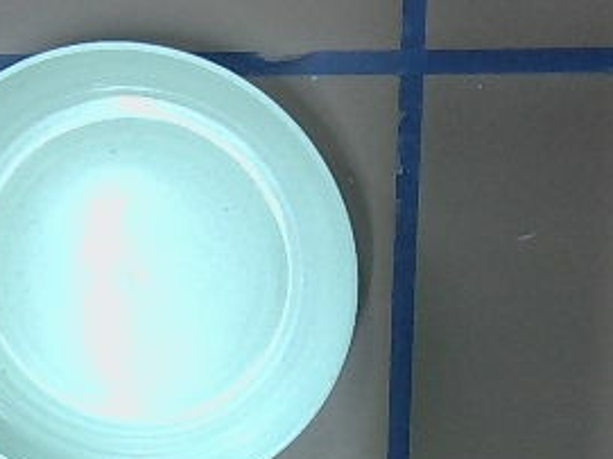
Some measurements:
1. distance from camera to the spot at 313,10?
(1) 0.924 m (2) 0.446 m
2
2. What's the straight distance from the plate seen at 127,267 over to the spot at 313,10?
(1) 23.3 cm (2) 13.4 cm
2
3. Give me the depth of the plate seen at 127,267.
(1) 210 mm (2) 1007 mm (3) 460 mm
3
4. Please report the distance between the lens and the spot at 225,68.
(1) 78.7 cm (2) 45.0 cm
2
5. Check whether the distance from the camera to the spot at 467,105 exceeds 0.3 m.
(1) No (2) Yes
2
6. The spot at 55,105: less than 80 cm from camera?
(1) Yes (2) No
1
